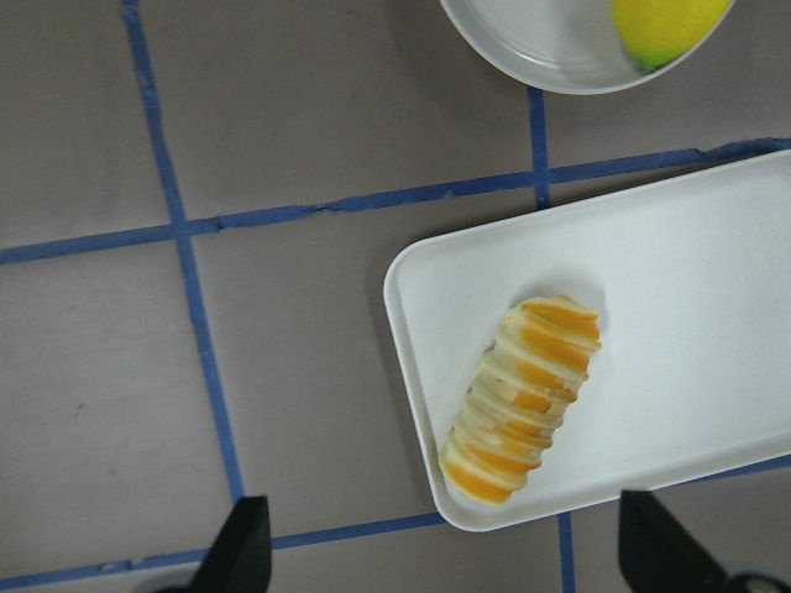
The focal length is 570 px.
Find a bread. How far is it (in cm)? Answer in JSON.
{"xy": [532, 373], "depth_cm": 35.9}
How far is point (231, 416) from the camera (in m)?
0.399
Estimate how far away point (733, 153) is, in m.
0.374
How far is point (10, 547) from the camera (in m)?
0.414
